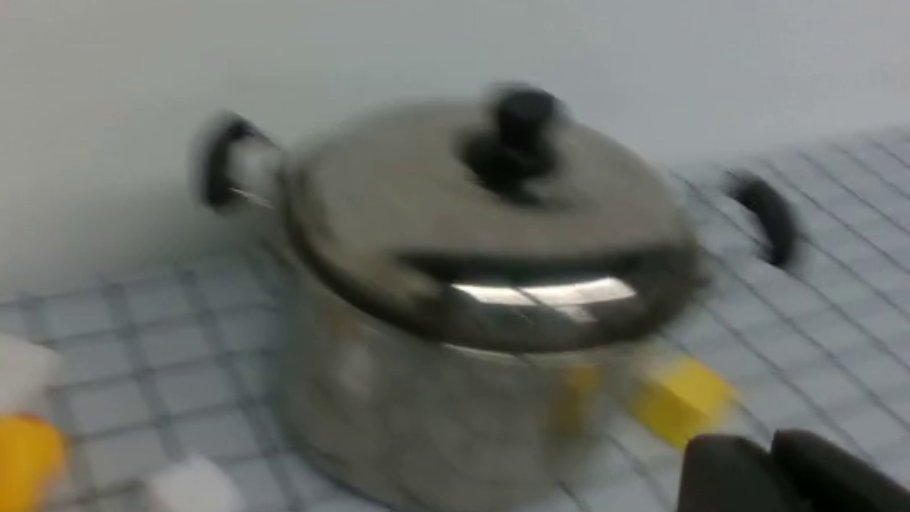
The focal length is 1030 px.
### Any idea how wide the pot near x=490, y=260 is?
203 mm

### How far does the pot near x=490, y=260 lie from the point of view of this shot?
452 mm

